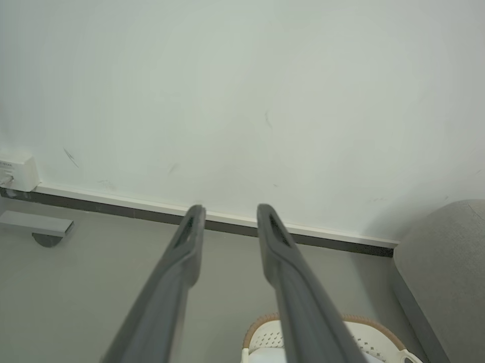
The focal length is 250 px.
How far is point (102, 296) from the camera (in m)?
0.55
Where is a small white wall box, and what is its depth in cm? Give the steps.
Position in the image: (12, 170)
Edge pixels: (9, 150), (20, 190)
Size in the image = √((20 − 9)² + (190 − 150)²) = 41 px
Real size ≈ 10.8 cm
Distance = focal length × real size / size in the image = 250 × 10.8 / 41 = 65.9 cm
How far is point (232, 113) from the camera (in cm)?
56.9
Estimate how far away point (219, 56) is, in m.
0.50
